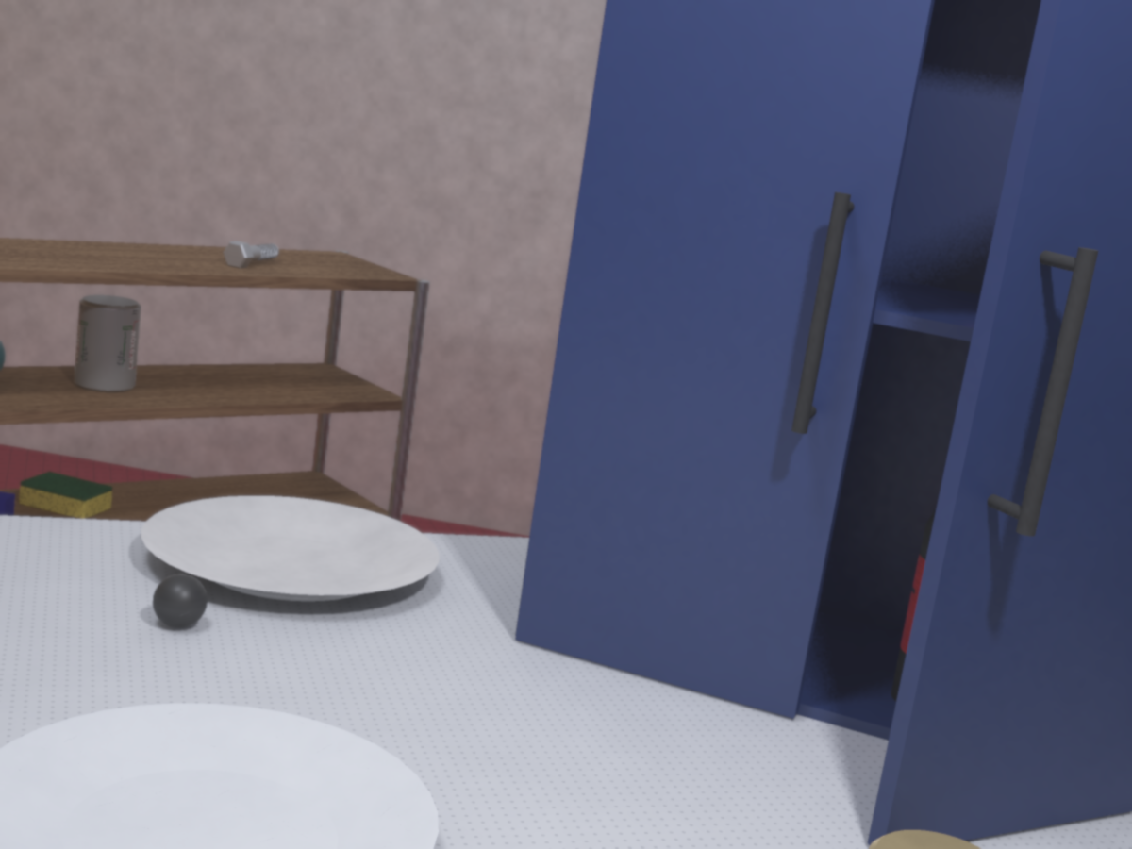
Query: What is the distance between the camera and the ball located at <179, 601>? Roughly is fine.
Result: About 4 feet
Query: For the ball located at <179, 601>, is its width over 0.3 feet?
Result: No
